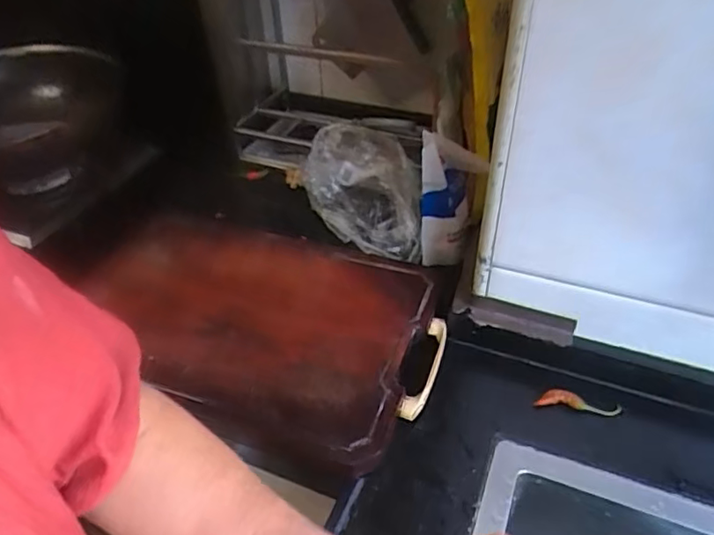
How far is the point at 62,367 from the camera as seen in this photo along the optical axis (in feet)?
0.965

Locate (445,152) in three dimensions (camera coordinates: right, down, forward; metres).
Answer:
(0.093, -0.121, 0.609)

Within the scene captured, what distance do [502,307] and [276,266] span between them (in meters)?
0.264

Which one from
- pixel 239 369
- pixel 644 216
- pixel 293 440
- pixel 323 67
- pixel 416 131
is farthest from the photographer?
pixel 323 67

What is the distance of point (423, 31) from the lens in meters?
0.824

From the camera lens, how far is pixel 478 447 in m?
0.521

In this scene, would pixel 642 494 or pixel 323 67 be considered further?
pixel 323 67

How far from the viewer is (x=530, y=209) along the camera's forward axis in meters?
0.503

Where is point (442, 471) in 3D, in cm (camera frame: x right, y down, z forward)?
(7.4, 17.8, 50.5)

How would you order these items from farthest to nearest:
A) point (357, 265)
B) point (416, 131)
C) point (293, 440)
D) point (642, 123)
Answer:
point (416, 131) → point (357, 265) → point (293, 440) → point (642, 123)

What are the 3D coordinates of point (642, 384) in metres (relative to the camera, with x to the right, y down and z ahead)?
(0.268, 0.110, 0.546)

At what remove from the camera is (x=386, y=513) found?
48.5cm

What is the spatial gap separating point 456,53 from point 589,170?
0.882 ft

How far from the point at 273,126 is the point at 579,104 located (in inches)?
20.71

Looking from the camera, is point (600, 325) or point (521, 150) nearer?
point (521, 150)

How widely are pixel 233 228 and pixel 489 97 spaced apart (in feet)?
1.197

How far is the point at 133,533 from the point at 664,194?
1.408 feet

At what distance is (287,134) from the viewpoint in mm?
849

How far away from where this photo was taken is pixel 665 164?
42.2 cm

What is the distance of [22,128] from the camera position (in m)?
0.956

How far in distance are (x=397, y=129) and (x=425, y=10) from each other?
0.157m

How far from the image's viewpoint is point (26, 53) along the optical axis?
3.018 ft

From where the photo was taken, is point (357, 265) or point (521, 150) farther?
point (357, 265)
